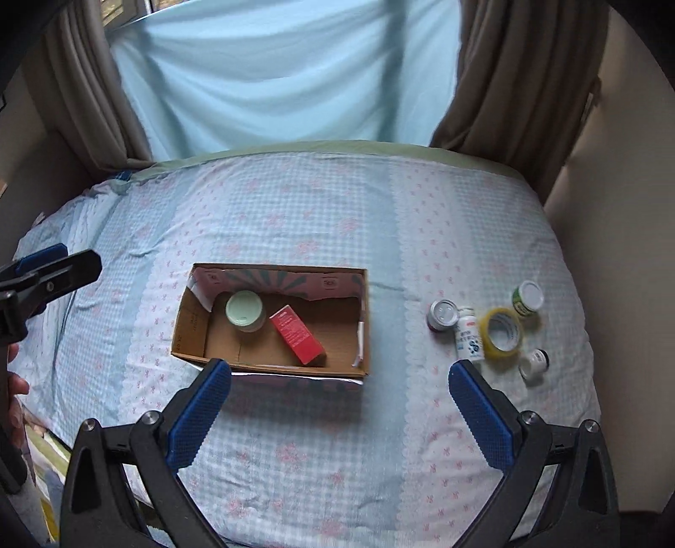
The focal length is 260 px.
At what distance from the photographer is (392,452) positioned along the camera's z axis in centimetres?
35.3

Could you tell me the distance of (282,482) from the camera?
1.079ft

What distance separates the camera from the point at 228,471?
33.2cm

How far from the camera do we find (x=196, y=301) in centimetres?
41.8

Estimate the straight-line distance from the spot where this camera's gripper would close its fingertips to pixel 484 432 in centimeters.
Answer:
7.8

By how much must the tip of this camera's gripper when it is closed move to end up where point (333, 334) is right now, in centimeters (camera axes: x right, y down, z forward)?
(-0.9, 4.3, 31.9)

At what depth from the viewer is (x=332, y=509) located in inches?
11.97

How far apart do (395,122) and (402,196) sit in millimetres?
468

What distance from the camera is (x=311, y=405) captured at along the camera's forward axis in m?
0.395

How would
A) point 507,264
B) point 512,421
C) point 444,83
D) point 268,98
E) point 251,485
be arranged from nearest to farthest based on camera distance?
point 512,421 → point 251,485 → point 507,264 → point 444,83 → point 268,98

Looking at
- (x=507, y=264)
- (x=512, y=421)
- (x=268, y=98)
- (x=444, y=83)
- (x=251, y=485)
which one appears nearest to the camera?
(x=512, y=421)

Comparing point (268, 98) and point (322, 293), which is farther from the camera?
point (268, 98)

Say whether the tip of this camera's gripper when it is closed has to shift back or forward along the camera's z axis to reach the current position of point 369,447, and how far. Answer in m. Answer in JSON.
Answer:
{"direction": "forward", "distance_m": 0.230}

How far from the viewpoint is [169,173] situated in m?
0.687

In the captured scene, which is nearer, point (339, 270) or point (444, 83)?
point (339, 270)

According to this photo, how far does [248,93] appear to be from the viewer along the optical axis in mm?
703

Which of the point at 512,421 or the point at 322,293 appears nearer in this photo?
the point at 512,421

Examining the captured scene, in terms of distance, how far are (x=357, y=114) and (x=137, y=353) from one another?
39.51 inches

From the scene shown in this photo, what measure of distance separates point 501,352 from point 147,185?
1.110 metres

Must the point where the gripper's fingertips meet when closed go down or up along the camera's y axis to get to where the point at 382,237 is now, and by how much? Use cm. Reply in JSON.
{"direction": "up", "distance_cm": 14.5}

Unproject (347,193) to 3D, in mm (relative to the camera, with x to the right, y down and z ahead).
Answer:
(23, -231, 593)

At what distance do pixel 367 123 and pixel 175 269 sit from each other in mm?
819

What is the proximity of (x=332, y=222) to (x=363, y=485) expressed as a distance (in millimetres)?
518

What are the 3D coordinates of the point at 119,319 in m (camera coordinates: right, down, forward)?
(-0.538, 0.073, 0.464)

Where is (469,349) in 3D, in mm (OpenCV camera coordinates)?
(220, 100, 388)

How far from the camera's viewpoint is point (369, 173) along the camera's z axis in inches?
24.52

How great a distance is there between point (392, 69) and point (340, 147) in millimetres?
365
